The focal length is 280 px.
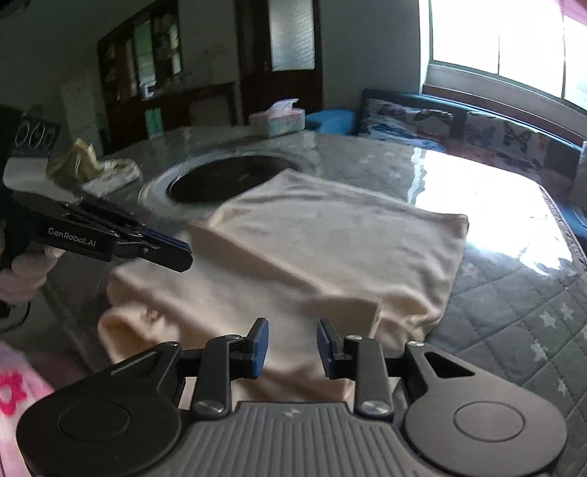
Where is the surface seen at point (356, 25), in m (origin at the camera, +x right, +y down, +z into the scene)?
(0.472, -1.622, 1.645)

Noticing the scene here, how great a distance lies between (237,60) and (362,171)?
249.2 cm

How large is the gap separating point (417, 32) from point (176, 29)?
9.052 feet

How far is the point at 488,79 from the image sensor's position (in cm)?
173.4

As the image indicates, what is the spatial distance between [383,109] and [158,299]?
1.916m

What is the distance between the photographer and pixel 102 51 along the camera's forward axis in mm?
2958

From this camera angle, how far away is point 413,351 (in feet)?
0.256

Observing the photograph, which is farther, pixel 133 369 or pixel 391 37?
pixel 391 37

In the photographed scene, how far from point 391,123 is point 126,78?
13.292ft

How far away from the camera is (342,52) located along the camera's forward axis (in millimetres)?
1825

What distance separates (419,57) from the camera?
1.575m

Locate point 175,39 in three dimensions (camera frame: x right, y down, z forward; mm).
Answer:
(-1457, -2521, 2647)

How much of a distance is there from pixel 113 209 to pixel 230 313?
0.452ft

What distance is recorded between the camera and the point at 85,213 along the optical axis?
0.525ft

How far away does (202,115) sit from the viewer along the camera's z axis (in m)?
2.751

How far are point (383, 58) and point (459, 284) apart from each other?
6.829ft

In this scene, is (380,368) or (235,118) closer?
(380,368)

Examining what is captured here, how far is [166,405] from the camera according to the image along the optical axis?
5.1 centimetres

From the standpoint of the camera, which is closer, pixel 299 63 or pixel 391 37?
pixel 391 37

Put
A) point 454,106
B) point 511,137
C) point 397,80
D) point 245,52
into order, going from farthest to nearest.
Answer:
point 245,52
point 397,80
point 454,106
point 511,137

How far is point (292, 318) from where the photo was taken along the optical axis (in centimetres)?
19.6

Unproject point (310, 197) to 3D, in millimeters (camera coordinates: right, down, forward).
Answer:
(23, -55, 370)

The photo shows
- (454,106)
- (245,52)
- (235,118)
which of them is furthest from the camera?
(235,118)
